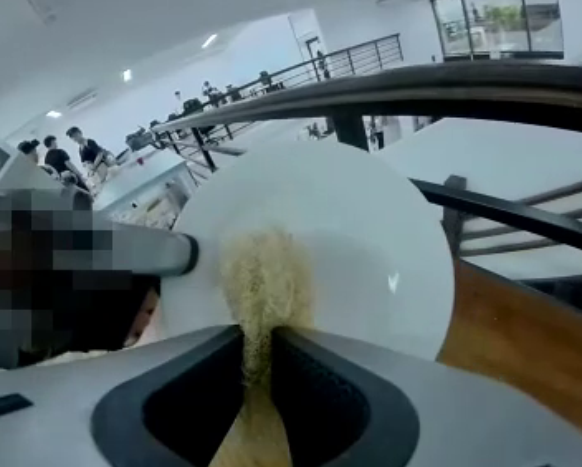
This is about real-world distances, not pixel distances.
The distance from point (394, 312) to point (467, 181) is 2.233 m.
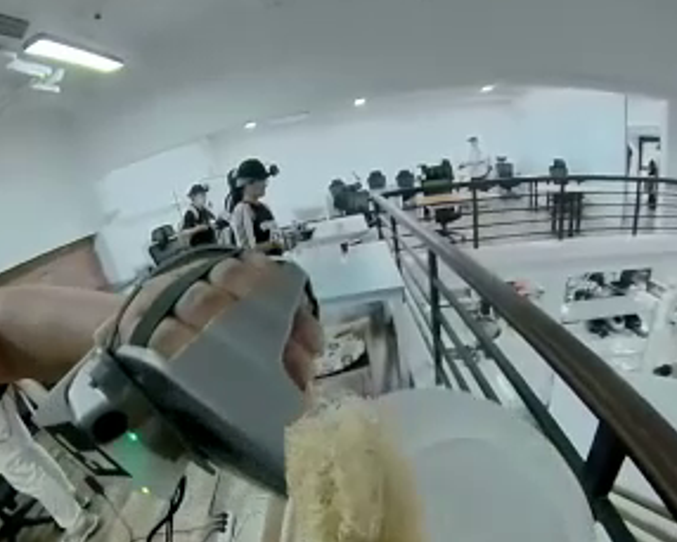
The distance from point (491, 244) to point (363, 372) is 3.796 m.
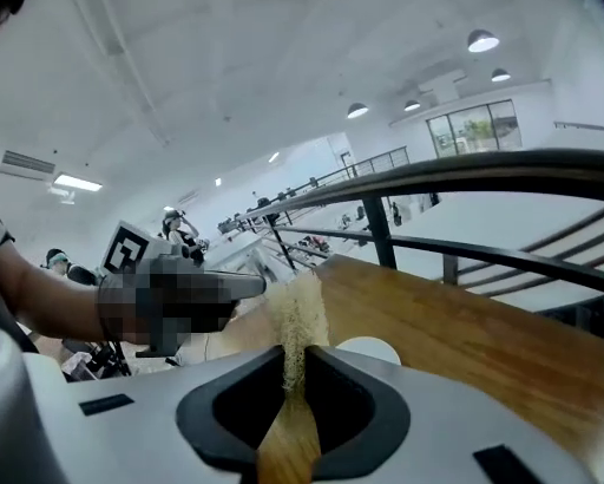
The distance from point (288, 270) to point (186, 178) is 4.080 m.
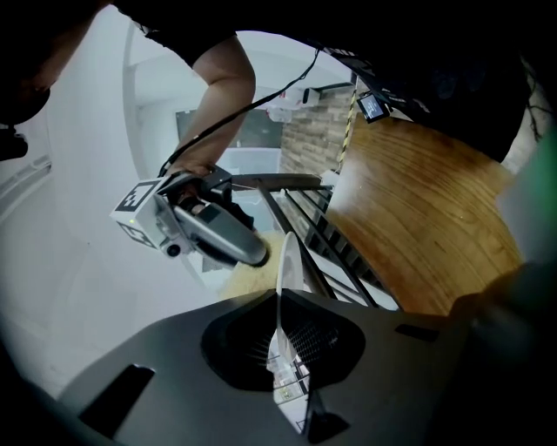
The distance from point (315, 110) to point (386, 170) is 1.806 m.
